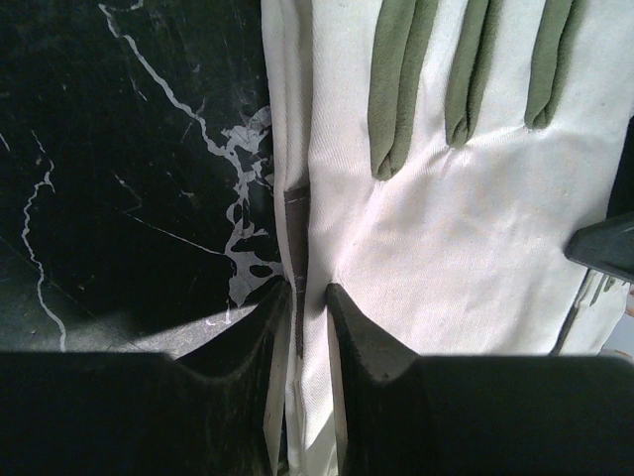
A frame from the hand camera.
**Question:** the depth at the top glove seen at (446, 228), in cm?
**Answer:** ~15.6 cm

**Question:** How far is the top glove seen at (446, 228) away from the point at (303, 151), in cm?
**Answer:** ~7.0 cm

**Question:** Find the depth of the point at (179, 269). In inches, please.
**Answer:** ~4.8 in

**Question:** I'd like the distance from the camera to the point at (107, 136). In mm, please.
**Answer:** ~96 mm

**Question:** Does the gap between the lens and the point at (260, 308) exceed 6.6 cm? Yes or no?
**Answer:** yes

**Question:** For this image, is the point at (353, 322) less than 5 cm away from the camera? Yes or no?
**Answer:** no

